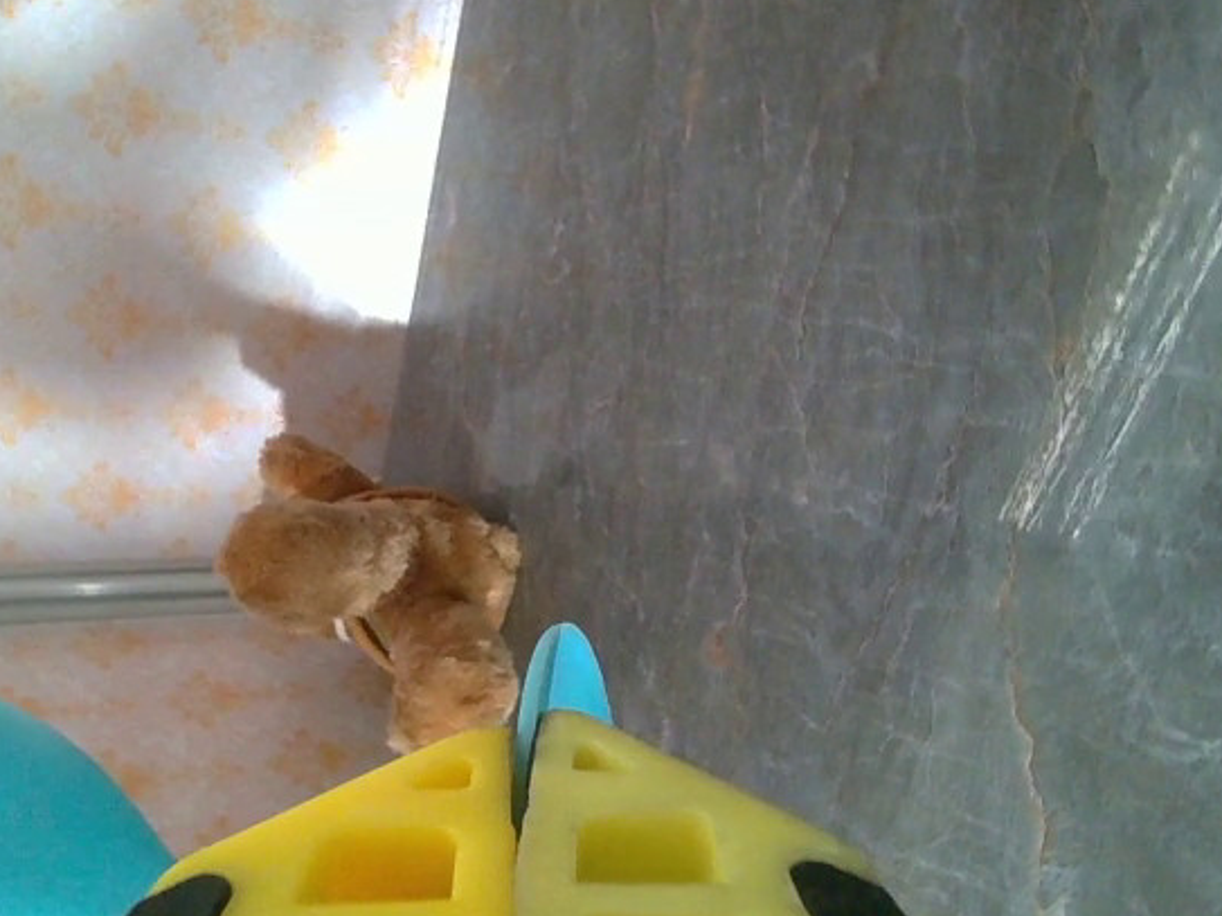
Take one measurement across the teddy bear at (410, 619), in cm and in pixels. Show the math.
True size ~ 14.8 cm
Opposite edges: (225, 542), (512, 662)
Apparent size = sqrt((512 - 225)**2 + (662 - 542)**2) = 311 px
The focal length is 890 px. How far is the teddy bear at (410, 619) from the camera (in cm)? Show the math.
Depth = focal length * true size / apparent size = 890 * 14.8 / 311 = 42.4 cm
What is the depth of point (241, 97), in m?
0.605
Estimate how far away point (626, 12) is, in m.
0.438
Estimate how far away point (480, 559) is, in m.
0.506
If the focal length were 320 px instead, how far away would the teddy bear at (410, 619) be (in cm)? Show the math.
Depth = focal length * true size / apparent size = 320 * 14.8 / 311 = 15.2 cm
